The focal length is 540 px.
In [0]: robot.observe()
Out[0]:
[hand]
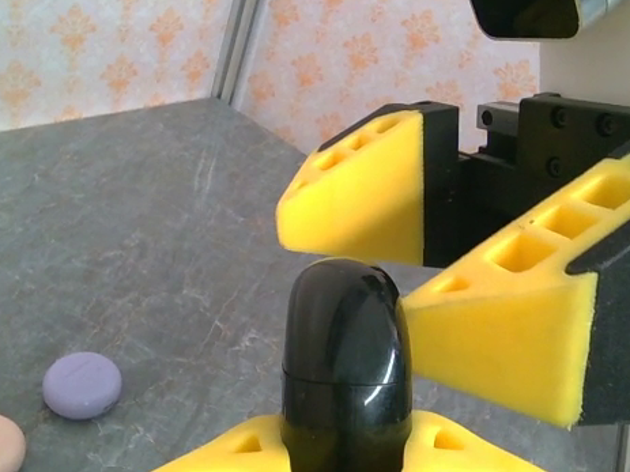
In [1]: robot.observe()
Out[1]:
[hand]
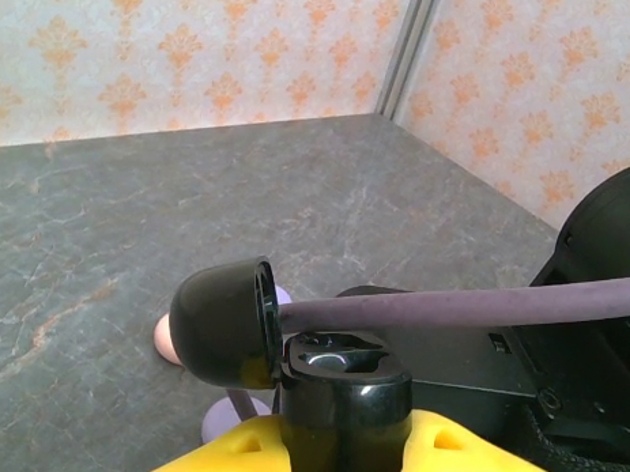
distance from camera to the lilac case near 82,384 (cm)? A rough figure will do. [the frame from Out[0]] ~36 centimeters
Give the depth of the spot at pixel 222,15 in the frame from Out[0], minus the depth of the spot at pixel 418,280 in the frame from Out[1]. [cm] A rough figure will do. 26 centimeters
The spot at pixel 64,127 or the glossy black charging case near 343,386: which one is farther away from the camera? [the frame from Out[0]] the spot at pixel 64,127
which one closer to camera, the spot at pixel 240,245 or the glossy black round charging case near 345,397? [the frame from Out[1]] the glossy black round charging case near 345,397
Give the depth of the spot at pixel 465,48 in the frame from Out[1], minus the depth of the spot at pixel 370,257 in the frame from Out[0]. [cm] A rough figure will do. 67 centimeters
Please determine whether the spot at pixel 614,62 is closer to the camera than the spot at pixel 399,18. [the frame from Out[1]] yes
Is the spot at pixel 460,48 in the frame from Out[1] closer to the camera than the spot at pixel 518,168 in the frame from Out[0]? no
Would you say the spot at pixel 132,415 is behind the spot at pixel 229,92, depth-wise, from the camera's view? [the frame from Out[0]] no
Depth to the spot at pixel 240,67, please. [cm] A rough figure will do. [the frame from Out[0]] ~87 centimeters
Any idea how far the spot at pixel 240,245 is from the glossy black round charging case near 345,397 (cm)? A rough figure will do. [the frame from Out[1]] ~47 centimeters
